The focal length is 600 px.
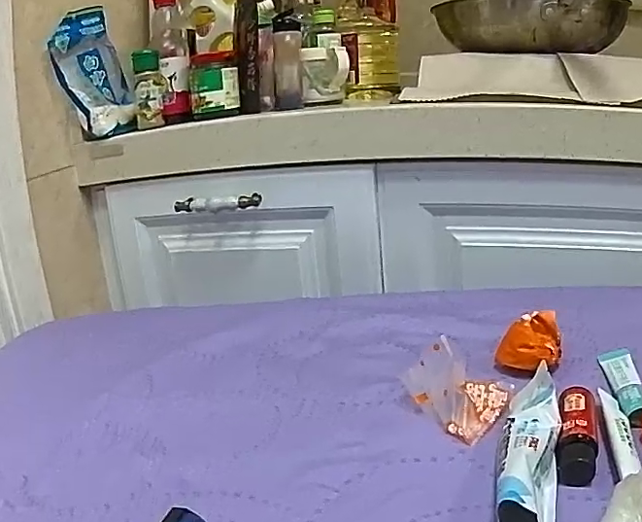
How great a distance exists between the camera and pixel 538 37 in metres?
0.740

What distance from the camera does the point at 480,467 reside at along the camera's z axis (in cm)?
29.5

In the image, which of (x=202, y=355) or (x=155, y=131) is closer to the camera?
(x=202, y=355)

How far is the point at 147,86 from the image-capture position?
74.1 centimetres

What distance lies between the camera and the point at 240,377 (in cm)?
42.7

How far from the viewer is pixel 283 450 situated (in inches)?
13.11

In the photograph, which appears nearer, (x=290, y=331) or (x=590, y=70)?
(x=290, y=331)

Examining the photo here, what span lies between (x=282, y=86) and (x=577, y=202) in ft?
1.327

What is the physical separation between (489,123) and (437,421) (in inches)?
14.63

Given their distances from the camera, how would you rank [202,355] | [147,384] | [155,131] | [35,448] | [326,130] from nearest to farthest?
1. [35,448]
2. [147,384]
3. [202,355]
4. [326,130]
5. [155,131]

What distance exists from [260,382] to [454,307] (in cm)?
19.1

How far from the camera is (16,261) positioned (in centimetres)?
65.2

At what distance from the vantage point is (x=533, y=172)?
2.021 ft

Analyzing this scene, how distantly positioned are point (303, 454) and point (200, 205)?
44.2 cm

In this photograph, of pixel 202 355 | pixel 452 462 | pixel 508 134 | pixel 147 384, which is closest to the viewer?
pixel 452 462

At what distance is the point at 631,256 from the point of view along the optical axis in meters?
0.609

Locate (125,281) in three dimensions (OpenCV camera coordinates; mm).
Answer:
(-279, 22, 814)

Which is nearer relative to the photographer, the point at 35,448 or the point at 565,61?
the point at 35,448

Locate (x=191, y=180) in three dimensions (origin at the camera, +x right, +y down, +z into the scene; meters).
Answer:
(-0.165, -0.103, 0.736)

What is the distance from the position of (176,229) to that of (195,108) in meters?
0.160

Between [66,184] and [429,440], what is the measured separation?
2.092 ft

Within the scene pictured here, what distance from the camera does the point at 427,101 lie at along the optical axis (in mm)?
680

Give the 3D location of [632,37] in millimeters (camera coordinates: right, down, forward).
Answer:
(577, -460, 987)
